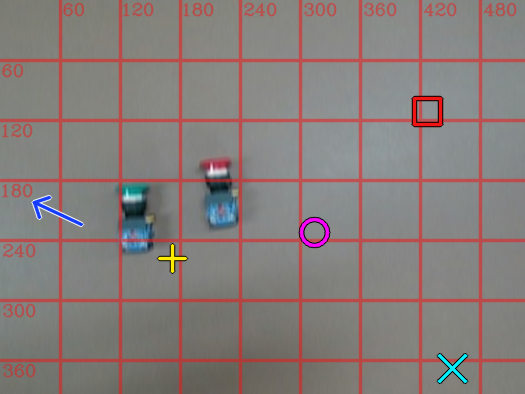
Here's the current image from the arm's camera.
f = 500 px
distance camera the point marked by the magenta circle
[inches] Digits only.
23.9
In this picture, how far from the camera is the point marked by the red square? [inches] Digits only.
23.4
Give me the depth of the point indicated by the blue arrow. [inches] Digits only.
25.1
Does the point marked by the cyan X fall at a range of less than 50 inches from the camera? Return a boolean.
true
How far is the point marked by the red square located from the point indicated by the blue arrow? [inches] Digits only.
19.3
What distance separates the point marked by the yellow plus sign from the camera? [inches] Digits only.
24.5
